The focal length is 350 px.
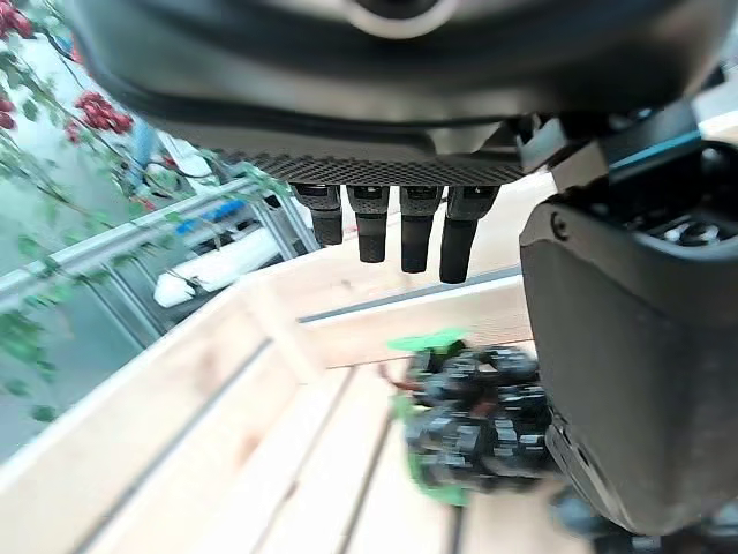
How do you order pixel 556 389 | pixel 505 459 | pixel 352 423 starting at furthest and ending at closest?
pixel 352 423 → pixel 505 459 → pixel 556 389

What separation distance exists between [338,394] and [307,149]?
290 mm

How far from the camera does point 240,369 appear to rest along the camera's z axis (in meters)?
0.330

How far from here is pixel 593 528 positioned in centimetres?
14.2

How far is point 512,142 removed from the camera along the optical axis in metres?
0.061

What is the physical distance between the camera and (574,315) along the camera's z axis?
0.071m

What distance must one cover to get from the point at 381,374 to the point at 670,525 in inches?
9.90

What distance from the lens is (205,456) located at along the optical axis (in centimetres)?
28.5

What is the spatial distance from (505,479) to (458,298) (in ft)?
0.523

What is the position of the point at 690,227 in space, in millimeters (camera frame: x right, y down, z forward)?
(48, -10, 55)

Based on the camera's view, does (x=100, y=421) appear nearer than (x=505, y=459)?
No

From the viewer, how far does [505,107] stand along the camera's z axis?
0.169ft

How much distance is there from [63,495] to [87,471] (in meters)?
0.016

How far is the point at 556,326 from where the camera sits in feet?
0.261

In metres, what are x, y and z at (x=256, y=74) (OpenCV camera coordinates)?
(-0.018, -0.030, 0.049)

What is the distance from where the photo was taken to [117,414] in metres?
0.247

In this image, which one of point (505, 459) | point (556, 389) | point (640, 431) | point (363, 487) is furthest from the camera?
point (363, 487)

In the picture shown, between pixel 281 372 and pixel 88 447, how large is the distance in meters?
0.159

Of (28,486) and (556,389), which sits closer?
(556,389)

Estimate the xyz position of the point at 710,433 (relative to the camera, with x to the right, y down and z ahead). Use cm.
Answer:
(5.6, 2.5, 6.0)

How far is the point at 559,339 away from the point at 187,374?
30.3 centimetres

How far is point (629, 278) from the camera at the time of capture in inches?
2.20

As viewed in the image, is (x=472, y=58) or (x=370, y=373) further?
(x=370, y=373)
